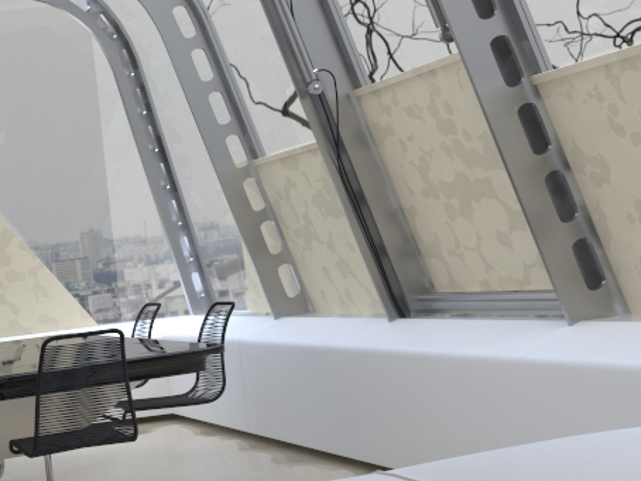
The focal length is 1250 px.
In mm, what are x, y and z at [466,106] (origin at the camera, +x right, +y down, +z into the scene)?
(647, -599, 5626)

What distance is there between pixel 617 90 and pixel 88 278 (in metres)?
5.76

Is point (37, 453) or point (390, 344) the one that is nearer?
point (37, 453)

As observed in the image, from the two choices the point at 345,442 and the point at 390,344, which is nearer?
the point at 390,344

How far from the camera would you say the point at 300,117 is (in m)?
7.26

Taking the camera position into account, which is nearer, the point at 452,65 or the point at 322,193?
the point at 452,65

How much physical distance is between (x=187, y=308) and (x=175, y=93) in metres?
1.90

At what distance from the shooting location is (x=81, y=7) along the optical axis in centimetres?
894

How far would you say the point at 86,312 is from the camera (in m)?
9.66

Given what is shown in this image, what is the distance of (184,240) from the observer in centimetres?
972

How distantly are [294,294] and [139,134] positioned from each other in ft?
6.28

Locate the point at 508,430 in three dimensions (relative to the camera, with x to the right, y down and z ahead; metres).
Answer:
(0.75, 0.76, 5.21)

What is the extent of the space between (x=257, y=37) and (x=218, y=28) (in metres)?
0.53

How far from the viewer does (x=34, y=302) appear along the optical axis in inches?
376

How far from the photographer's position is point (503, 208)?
5.72 meters

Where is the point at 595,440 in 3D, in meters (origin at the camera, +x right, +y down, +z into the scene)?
(0.36, 0.26, 1.72)

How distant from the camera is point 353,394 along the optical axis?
6475 mm

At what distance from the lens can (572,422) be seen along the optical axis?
4817mm

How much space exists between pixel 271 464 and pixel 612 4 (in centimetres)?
337

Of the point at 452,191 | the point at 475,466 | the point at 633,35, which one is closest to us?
the point at 475,466

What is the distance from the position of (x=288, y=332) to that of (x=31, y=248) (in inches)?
115

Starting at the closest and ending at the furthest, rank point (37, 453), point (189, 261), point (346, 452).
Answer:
point (37, 453) → point (346, 452) → point (189, 261)

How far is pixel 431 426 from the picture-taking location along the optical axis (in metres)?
5.79
